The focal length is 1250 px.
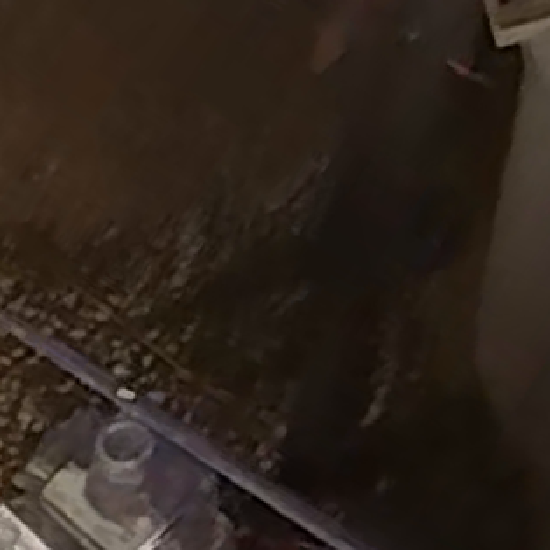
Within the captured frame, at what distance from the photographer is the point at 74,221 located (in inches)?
37.90

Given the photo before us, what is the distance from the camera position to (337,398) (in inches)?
35.11

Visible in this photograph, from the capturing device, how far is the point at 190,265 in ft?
3.082

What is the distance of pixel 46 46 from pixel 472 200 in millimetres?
438

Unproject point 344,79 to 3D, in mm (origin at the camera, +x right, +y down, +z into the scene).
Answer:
(60, -170, 1096)

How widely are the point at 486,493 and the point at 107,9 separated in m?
0.597

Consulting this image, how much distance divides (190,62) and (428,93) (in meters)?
0.237

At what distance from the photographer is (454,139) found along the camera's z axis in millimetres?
1068

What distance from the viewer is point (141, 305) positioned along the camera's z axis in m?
0.934

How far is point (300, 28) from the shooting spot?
1.082 m

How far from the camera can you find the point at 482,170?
3.497 ft

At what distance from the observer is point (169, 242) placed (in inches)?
37.16

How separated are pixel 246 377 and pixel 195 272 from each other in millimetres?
90

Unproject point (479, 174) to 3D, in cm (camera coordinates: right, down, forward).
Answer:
(17.3, -8.5, 107.1)

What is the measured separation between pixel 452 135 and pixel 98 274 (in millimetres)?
330

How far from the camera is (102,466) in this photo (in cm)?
51.2

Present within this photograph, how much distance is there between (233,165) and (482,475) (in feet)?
1.434

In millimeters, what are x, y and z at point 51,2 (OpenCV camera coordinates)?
(-214, -261, 1191)
